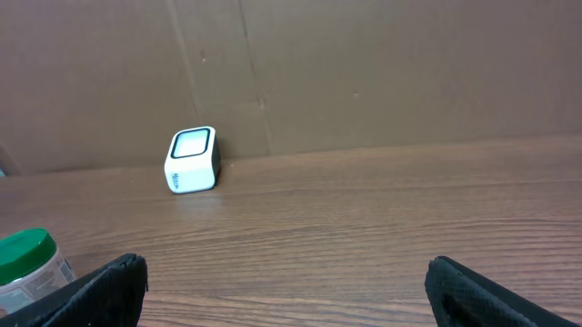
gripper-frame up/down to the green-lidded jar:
down 17 centimeters
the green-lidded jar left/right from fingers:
left 27 centimeters
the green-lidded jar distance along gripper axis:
17 centimeters
